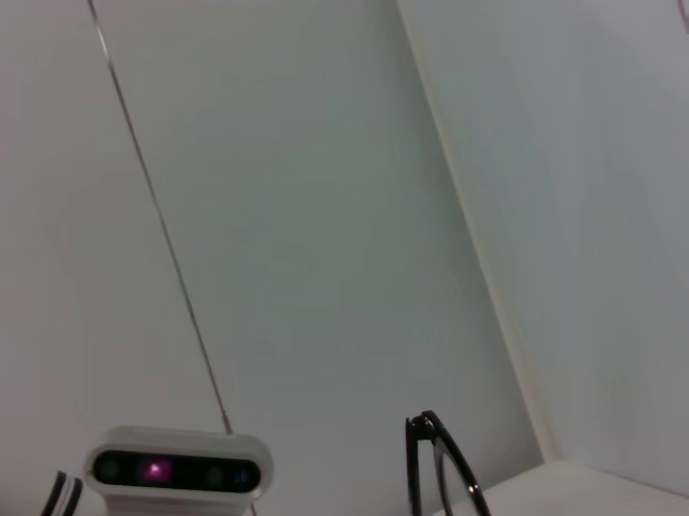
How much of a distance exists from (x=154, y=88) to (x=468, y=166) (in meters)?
0.371

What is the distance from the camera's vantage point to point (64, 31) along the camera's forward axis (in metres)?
0.692

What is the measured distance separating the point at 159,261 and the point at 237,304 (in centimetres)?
9.6

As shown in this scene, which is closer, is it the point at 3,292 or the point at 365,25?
the point at 3,292

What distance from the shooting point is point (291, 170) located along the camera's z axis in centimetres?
75.5

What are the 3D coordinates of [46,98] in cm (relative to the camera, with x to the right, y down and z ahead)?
(-31.7, -16.9, 68.5)

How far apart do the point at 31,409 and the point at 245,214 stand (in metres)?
0.297

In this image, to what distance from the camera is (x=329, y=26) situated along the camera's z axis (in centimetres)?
77.9

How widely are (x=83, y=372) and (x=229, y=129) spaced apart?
305 millimetres

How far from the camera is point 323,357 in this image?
0.757 meters

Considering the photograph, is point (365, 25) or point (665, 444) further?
point (365, 25)

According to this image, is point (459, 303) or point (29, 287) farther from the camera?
point (459, 303)

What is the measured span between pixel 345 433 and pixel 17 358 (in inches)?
14.12

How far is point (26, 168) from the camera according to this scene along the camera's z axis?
2.222ft

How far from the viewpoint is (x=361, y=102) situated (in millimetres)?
786

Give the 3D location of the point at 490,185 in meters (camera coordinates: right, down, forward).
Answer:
(0.161, -0.087, 0.758)

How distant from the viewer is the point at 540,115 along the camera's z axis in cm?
64.0

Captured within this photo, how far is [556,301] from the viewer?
0.716 m

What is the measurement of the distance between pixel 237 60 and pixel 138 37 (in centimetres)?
10.7

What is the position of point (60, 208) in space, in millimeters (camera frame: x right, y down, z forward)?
(-303, -54, 684)

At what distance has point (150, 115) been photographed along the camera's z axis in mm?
713
